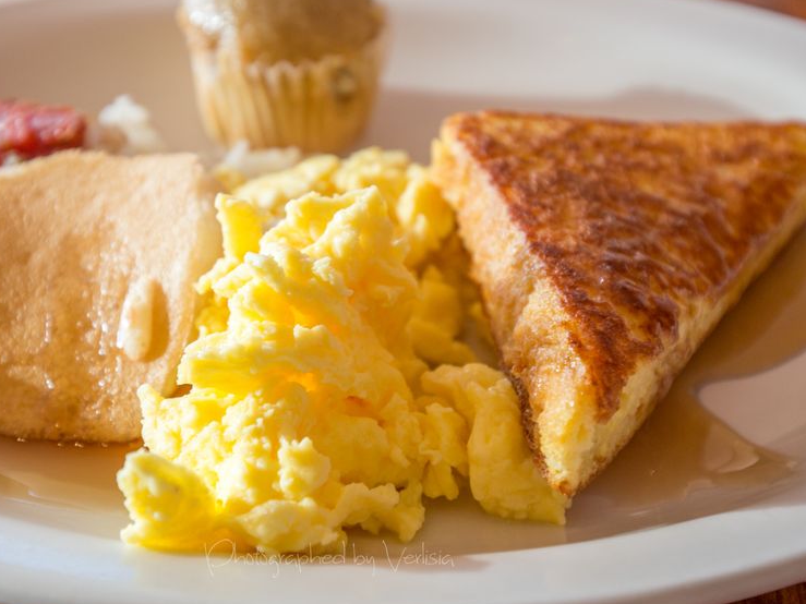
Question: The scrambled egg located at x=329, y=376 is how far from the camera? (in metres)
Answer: 0.289

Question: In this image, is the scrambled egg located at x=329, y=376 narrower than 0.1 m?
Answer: Yes

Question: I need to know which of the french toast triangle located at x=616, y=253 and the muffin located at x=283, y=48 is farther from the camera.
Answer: muffin

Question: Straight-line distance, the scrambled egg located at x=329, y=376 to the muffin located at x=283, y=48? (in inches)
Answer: 5.8

